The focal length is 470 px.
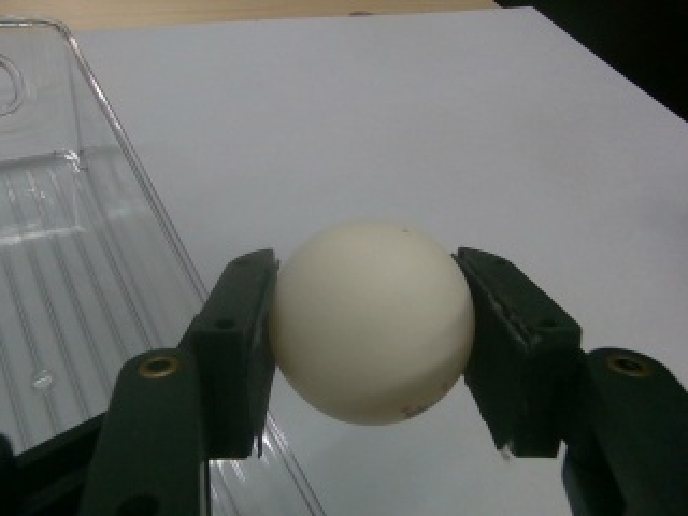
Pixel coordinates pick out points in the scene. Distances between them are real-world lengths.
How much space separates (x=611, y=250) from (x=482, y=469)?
205 mm

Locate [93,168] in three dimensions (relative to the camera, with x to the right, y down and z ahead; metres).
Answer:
(-0.133, -0.047, 0.240)

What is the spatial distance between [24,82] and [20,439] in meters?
0.154

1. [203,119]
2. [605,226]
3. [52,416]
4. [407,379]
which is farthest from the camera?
[605,226]

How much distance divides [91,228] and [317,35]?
26.7 centimetres

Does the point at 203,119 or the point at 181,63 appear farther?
the point at 181,63

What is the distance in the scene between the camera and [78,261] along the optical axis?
0.683 feet

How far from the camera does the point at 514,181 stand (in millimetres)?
354

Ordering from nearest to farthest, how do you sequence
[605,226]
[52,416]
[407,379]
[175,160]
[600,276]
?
[407,379]
[52,416]
[175,160]
[600,276]
[605,226]

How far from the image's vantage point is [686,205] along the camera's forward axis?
1.337 ft

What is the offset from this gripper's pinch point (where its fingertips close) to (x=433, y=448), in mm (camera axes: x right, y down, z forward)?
(36, 77, 95)

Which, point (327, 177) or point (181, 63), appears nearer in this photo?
point (327, 177)

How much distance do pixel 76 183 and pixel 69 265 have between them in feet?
0.168

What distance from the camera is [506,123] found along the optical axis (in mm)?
400

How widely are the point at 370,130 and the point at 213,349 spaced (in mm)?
288

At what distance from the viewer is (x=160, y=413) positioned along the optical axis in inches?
2.34

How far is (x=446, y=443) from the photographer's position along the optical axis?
0.696ft

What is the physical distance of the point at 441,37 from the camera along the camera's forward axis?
1.522ft

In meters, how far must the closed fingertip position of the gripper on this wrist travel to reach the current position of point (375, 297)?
0.045

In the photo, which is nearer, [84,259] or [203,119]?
[84,259]

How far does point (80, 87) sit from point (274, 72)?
172mm

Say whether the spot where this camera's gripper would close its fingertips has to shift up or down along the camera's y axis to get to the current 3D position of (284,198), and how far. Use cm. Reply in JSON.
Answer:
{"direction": "up", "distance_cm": 4.2}

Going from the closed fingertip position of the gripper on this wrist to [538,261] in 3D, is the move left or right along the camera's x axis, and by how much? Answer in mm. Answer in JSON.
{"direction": "right", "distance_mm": 121}

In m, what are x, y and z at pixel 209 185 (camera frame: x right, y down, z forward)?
(-0.076, -0.041, 0.260)

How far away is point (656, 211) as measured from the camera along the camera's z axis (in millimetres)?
387

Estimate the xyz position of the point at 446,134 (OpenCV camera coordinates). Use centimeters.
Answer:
(7.8, -9.5, 36.4)

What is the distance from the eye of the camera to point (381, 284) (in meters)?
0.069
